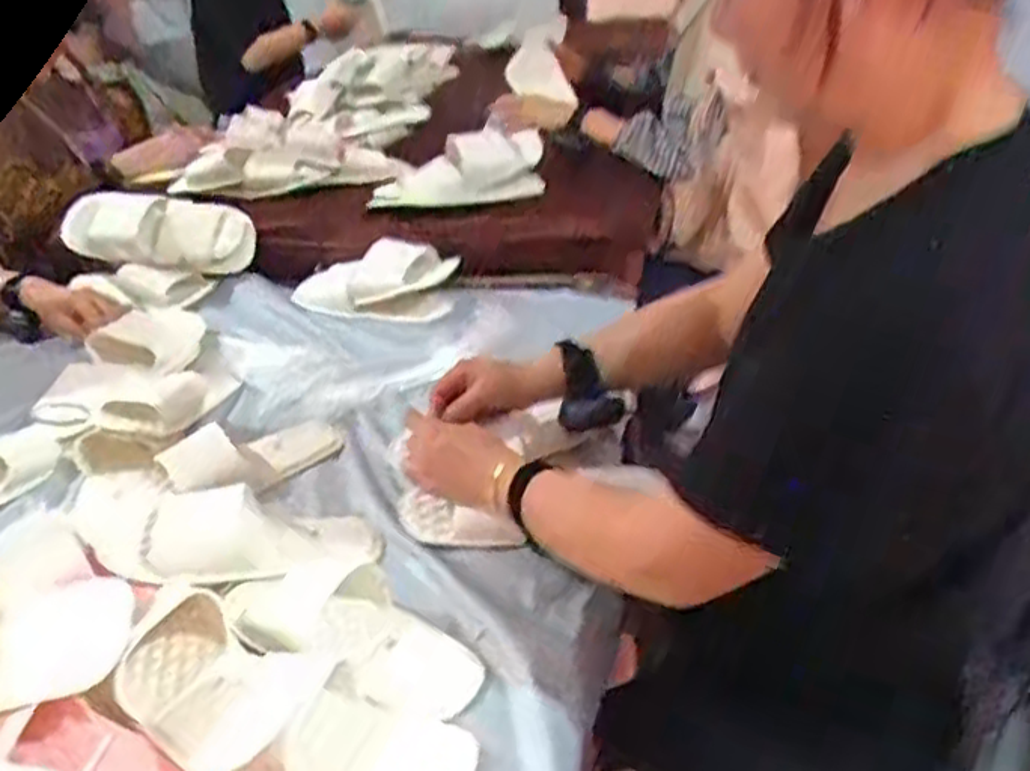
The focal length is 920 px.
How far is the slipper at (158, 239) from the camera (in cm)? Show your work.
Edge pixels: (61, 221), (256, 244)
Physical size parallel to the image plane ≈ 29.4 cm
Apparent size = sqrt((256 - 61)^2 + (244 - 221)^2) = 196 px
Depth = focal length * physical size / apparent size = 920 * 29.4 / 196 = 138.0 cm
